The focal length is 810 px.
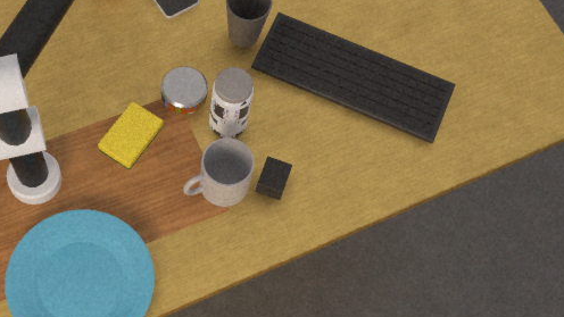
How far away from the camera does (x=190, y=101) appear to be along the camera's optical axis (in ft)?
4.740

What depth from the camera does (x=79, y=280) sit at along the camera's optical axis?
1.322 meters

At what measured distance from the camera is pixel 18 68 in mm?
987

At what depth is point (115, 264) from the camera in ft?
4.401

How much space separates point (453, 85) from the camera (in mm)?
1551

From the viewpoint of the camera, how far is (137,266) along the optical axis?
1.336m

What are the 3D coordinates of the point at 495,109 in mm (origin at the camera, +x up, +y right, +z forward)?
(90, 392, 1558)

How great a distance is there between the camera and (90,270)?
52.40 inches

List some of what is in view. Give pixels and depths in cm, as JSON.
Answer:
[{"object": "block", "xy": [273, 177], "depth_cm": 140.2}]

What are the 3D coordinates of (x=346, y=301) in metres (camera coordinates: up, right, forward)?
(-0.388, 0.172, 2.228)

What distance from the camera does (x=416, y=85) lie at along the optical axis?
5.056ft
